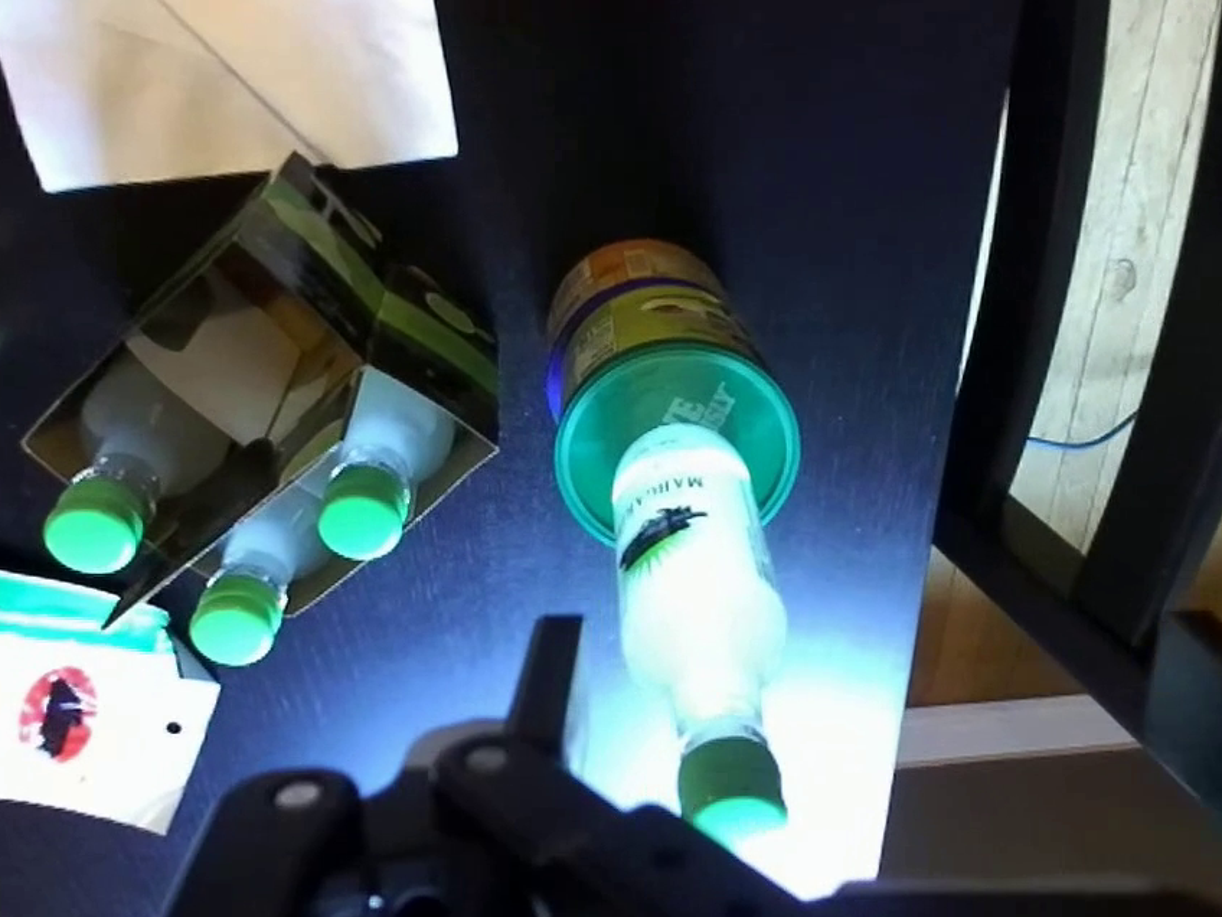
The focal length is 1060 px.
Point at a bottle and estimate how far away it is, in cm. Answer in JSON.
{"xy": [154, 441], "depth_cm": 35.1}
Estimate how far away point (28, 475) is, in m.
0.478
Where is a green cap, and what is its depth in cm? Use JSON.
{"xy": [365, 499], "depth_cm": 32.3}
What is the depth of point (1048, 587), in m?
0.527
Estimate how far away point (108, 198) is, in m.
0.420
